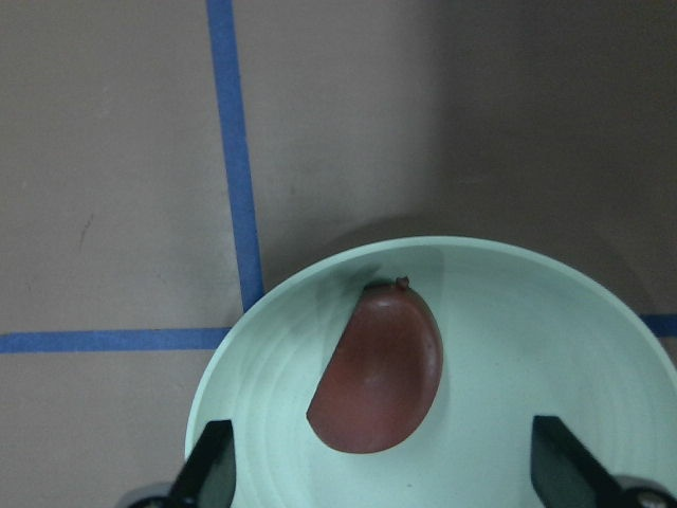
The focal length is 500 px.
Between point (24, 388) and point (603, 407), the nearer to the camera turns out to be point (603, 407).
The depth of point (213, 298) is 8.8 inches.
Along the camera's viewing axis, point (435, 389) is 7.3 inches out.
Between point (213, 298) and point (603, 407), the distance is 6.8 inches.
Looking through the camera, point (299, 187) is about 8.1 inches away.
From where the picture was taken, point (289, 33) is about 7.5 inches away.
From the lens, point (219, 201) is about 8.3 inches away.
